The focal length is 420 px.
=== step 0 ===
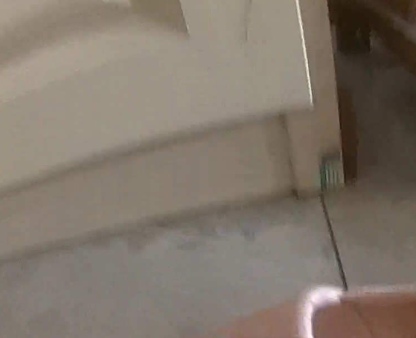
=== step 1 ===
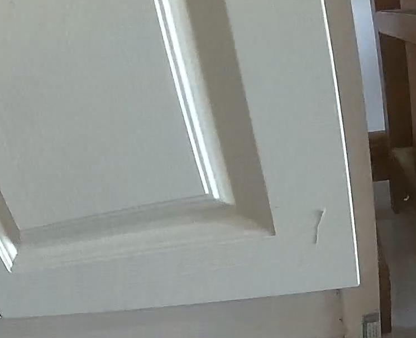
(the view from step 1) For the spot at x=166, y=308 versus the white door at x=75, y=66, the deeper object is the spot at x=166, y=308.
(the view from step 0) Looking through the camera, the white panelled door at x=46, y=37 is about 23.9 centimeters away.
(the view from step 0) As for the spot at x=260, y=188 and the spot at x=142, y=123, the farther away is the spot at x=260, y=188.
